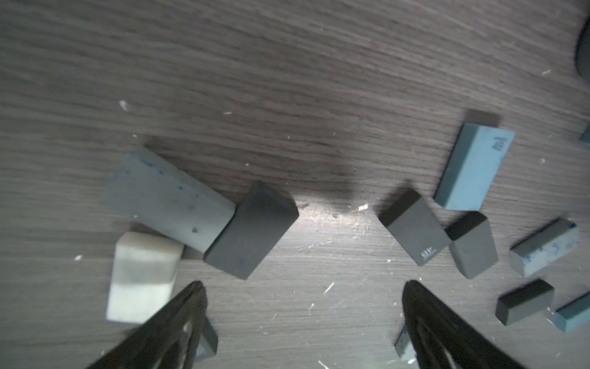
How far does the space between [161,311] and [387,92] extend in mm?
122

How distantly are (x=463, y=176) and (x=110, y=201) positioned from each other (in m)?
0.160

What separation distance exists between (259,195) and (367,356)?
0.570 feet

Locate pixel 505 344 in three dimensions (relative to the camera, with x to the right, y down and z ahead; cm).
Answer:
(21.6, 16.5, 21.6)

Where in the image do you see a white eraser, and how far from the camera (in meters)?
(144, 274), 0.094 meters

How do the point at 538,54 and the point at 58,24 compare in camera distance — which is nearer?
the point at 58,24

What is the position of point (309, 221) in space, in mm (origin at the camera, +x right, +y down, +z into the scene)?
(5, 22, 112)

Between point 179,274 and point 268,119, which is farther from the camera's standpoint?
point 179,274

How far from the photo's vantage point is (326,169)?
102 mm

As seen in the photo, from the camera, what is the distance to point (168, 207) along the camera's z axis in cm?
8.4

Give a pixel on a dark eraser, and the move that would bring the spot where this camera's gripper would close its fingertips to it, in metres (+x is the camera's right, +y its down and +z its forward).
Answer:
(252,233), offset (-0.023, -0.026, 0.001)

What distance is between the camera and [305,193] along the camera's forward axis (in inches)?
4.12

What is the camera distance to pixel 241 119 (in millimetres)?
86

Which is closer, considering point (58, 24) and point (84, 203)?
point (58, 24)

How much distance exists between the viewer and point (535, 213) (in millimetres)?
145

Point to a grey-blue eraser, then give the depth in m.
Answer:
[166,200], 0.082 m

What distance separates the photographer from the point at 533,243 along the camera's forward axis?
151mm

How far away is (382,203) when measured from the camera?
11.6cm

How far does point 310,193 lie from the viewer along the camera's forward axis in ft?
0.344

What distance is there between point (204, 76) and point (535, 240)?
0.236 meters
